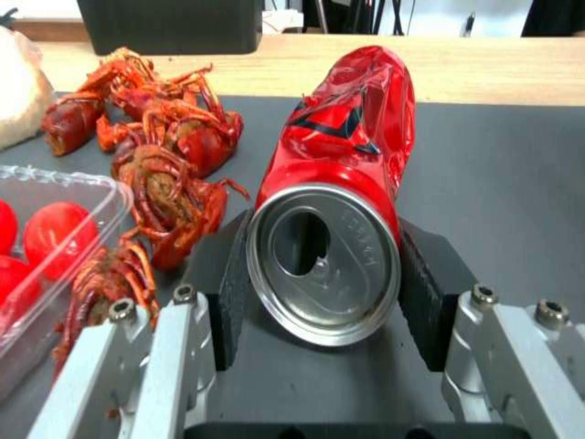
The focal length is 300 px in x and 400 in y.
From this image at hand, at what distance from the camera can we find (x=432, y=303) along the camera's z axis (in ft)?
0.27

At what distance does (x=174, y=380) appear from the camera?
0.06 m

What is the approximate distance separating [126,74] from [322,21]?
219.0cm

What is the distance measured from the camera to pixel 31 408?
0.11 metres

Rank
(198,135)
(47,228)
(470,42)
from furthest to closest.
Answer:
(470,42), (198,135), (47,228)

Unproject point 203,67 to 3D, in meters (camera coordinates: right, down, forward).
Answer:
(-0.108, -0.139, 0.358)

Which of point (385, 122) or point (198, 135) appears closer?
point (385, 122)

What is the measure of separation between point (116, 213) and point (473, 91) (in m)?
0.33

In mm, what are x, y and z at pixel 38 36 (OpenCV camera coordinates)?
(-404, -220, 468)

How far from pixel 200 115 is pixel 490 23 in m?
2.73

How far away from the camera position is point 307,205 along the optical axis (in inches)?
3.83

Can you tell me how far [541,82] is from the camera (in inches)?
12.41

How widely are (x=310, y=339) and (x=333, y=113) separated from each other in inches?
2.58

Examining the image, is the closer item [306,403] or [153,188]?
[306,403]

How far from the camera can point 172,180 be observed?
0.15 meters

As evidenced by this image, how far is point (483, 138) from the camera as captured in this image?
0.752ft

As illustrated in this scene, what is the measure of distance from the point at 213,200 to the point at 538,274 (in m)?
0.16

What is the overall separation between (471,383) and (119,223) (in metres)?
0.14

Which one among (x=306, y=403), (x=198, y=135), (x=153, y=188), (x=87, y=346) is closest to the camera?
(x=87, y=346)

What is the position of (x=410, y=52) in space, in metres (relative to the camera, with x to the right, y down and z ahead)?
(0.159, -0.174, 0.404)

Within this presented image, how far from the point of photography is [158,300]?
136mm

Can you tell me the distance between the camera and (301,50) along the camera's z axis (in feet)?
1.37

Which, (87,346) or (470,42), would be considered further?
(470,42)
